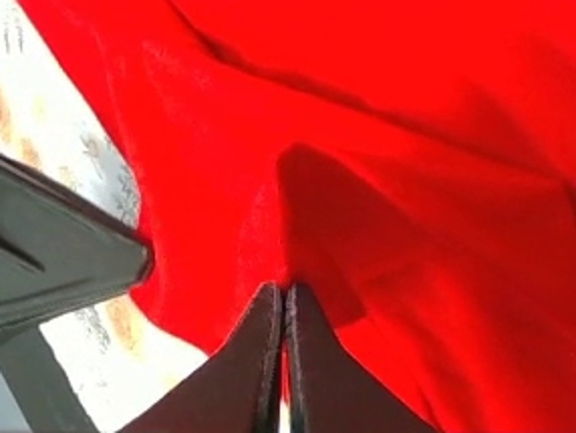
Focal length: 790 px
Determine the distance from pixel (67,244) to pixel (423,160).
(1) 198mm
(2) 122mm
(2) 122mm

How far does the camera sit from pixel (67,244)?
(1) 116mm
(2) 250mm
(2) 250mm

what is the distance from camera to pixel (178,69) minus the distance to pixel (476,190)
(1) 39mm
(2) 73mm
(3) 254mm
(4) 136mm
(2) 73mm

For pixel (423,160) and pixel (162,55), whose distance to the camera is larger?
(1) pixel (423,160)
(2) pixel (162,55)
(2) pixel (162,55)

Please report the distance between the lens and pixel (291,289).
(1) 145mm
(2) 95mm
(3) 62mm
(1) 145mm

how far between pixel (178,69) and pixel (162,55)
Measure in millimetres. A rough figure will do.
9mm

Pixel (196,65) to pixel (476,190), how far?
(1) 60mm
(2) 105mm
(2) 105mm

